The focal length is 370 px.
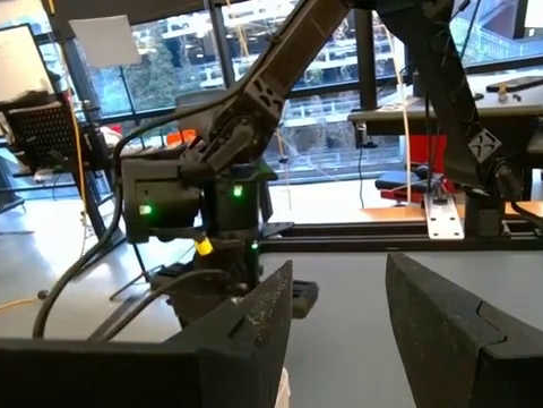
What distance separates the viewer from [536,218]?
523 mm

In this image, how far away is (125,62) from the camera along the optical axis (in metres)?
3.106

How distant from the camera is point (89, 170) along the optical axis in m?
2.173

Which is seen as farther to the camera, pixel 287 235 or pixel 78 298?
pixel 78 298

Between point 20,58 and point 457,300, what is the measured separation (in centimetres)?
426.0

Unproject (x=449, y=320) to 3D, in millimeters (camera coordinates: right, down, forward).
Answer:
(32, 21, 64)

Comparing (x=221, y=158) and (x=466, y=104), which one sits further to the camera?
(x=466, y=104)

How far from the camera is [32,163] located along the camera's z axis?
2.195 metres

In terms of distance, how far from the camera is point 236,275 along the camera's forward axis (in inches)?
13.88

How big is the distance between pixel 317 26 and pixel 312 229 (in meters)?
0.380

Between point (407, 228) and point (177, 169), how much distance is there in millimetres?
411

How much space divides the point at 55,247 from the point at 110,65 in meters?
1.564

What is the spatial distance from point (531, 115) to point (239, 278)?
2.440 feet

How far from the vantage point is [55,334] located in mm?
2014

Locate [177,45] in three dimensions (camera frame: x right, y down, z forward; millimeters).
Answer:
(-834, -1404, 3326)

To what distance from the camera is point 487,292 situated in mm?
437

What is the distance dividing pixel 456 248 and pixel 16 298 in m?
2.787

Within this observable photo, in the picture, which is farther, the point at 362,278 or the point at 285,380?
the point at 362,278

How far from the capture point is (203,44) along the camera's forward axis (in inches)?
129.21

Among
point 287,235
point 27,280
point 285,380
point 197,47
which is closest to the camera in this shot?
point 285,380

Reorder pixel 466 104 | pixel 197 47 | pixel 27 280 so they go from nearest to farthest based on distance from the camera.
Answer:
pixel 466 104, pixel 27 280, pixel 197 47

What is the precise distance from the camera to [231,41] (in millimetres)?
3252

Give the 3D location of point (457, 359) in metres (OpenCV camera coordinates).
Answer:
(0.033, 0.028, 0.062)
